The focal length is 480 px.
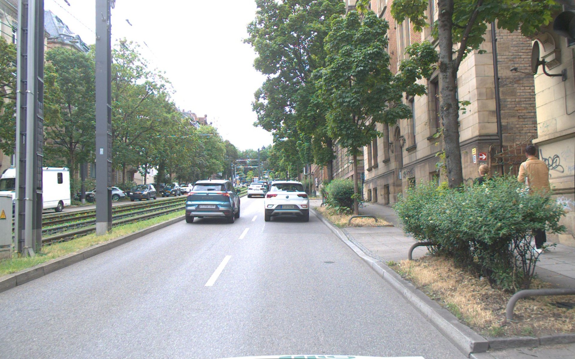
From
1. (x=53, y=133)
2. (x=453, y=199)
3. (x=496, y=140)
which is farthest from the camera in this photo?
(x=53, y=133)

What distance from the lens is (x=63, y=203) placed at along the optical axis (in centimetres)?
3031

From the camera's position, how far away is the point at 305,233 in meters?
15.0

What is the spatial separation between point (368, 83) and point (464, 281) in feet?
35.0

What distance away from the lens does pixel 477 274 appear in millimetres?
6164

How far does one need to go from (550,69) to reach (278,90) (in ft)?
49.7

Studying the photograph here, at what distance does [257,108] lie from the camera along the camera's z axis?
2499cm

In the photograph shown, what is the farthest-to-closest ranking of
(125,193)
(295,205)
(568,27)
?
(125,193)
(295,205)
(568,27)

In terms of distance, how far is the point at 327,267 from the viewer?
9.05 m

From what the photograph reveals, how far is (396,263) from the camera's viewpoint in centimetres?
816

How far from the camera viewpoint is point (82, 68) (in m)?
39.0

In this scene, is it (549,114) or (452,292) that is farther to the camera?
(549,114)

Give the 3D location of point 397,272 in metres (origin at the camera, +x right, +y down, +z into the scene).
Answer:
(1.64, 1.43, 7.49)

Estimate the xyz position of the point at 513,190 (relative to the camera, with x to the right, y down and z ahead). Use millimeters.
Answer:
(2338, 140, 5119)

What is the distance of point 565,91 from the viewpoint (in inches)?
365

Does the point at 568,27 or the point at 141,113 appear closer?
the point at 568,27

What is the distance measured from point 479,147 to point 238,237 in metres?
7.00

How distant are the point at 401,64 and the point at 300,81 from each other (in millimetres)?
9027

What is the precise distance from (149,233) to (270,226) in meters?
4.55

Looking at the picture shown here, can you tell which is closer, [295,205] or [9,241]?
[9,241]

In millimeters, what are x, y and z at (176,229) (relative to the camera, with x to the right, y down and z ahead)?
(-3842, 1663, 16059)

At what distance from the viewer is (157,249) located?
36.8ft

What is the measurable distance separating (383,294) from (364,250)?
398 centimetres
